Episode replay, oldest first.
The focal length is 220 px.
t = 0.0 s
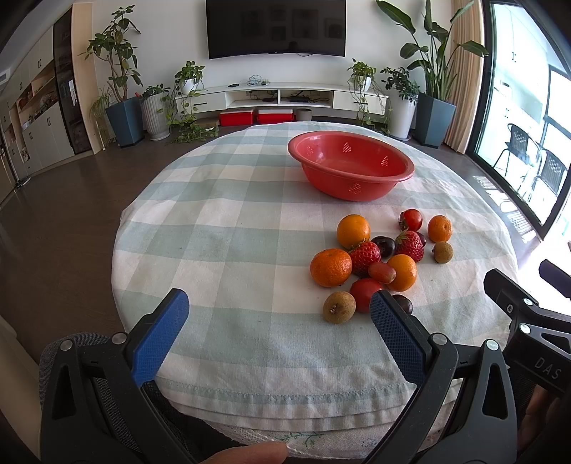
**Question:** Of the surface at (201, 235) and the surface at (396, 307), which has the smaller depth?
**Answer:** I'd say the surface at (396, 307).

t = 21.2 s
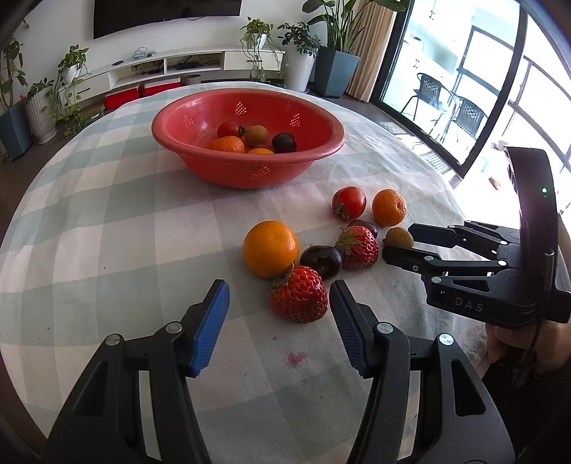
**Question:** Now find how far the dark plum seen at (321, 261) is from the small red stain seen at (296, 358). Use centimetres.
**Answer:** Approximately 7.1 centimeters.

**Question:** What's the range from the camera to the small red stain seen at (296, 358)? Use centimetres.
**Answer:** The depth is 12.9 centimeters.

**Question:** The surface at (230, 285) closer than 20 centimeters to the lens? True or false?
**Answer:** True

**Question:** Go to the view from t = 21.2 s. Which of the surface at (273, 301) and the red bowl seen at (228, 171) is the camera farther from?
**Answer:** The red bowl seen at (228, 171), it's more distant.

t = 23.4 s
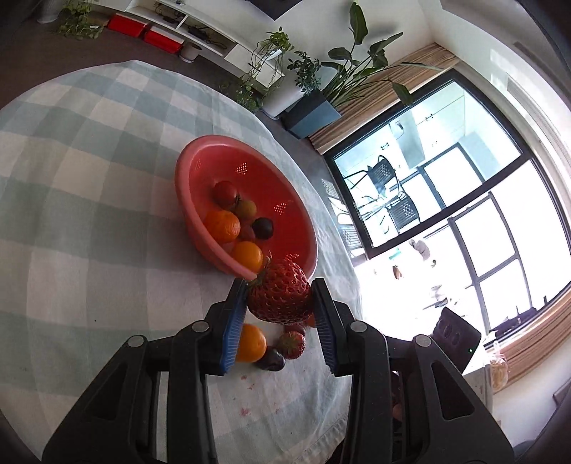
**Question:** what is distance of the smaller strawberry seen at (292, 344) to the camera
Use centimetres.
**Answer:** About 22.8 centimeters from the camera.

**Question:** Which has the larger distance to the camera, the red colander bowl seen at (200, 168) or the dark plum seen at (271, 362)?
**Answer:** The red colander bowl, by depth.

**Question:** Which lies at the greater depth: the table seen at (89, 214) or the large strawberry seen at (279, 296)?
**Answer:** The table is the more distant one.

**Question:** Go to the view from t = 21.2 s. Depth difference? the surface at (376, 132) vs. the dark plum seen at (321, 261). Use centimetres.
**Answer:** Roughly 24.5 centimeters.

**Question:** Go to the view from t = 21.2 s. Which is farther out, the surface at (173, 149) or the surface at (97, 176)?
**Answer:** The surface at (97, 176), it's more distant.

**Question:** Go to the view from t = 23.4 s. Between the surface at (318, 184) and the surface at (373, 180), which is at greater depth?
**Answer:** I'd go with the surface at (373, 180).

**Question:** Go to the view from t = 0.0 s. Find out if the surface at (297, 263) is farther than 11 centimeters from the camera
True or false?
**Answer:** True

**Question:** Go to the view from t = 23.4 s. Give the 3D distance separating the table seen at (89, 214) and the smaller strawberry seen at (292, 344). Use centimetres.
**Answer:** The distance is about 25.4 centimeters.

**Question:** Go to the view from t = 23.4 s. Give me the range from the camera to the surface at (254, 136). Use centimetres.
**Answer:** About 47.4 centimeters.

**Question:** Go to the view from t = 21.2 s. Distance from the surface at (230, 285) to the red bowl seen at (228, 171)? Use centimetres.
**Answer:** My estimate is 9.1 centimeters.

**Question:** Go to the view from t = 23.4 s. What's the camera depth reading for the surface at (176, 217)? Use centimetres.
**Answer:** 23.0 centimeters.

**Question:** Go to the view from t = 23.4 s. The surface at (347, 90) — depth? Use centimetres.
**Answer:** Somewhere near 183.5 centimeters.

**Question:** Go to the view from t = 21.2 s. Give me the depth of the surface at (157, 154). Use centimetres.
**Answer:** Looks like 24.2 centimeters.

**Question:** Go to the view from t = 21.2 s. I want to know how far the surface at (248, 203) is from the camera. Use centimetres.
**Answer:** Depth: 21.2 centimeters.

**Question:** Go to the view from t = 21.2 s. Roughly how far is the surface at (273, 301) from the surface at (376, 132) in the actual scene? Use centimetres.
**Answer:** Around 41.6 centimeters.

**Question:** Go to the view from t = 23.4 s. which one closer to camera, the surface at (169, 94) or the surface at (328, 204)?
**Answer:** The surface at (169, 94).

